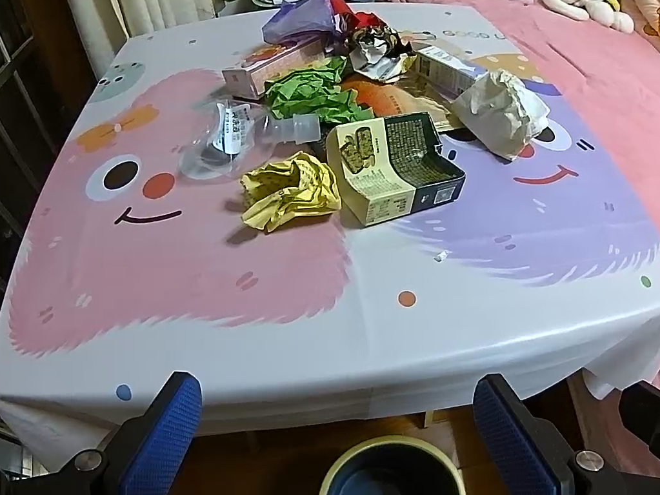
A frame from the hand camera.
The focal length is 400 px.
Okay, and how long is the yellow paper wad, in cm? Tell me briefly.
close to 7.9 centimetres
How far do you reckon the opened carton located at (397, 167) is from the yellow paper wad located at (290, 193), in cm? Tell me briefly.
Around 9.2 centimetres.
